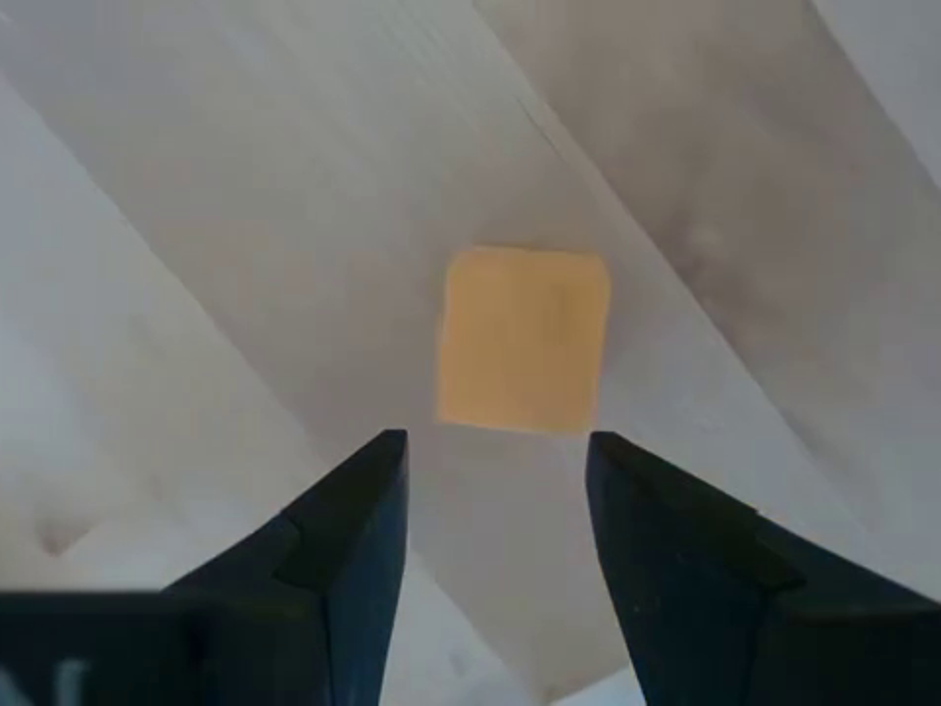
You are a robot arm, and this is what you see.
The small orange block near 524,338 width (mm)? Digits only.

31

